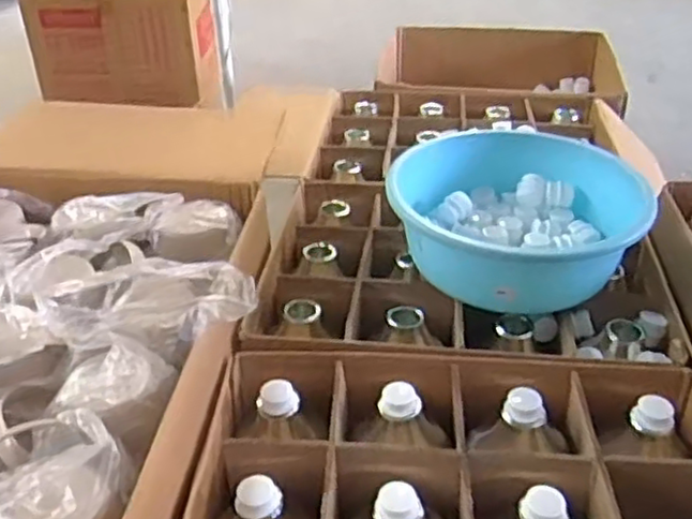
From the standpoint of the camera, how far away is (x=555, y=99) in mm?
1613

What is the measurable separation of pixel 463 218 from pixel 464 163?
0.11m

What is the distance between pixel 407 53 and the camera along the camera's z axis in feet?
7.15

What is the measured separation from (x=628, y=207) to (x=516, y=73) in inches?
44.08

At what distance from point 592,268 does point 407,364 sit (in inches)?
11.16

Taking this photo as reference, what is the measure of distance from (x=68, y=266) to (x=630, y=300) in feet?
2.66

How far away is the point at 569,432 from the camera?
0.92 meters

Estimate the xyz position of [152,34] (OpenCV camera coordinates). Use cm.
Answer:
(-57.2, -66.5, 219.4)

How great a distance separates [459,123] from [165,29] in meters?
1.05

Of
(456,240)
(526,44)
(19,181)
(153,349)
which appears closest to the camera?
(153,349)

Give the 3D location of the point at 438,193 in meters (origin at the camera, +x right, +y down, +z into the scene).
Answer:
(0.146, -0.104, 1.160)

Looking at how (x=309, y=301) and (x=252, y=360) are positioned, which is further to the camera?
(x=309, y=301)

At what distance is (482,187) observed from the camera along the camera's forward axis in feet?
3.92

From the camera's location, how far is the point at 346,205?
1282mm

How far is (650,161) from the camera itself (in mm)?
1584

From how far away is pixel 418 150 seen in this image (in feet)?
3.68

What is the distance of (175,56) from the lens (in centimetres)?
221.3

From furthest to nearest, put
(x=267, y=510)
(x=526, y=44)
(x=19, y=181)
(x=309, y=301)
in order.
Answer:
1. (x=526, y=44)
2. (x=19, y=181)
3. (x=309, y=301)
4. (x=267, y=510)

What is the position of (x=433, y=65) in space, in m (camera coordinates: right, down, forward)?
(0.255, -0.565, 2.151)

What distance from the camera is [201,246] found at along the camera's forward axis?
108.8 centimetres

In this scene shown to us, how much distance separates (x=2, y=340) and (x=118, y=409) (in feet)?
0.62

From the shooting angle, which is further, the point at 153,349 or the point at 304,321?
the point at 304,321

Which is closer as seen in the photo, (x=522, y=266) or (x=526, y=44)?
(x=522, y=266)
